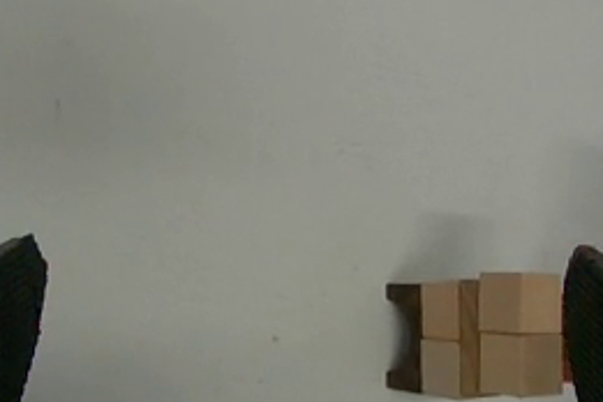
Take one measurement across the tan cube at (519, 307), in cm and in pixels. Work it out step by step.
Physical size ≈ 2.9 cm
Edge pixels: (519, 273), (519, 333)
Size in pixels = 333 - 273 = 60 px
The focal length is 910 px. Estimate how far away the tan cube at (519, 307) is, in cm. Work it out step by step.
Depth = focal length * physical size / size in pixels = 910 * 2.9 / 60 = 44.0 cm
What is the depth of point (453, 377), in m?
0.471
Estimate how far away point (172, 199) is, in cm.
44.7
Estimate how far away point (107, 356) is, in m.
0.421
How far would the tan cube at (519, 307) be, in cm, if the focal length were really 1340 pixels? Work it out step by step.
Depth = focal length * physical size / size in pixels = 1340 * 2.9 / 60 = 64.8 cm
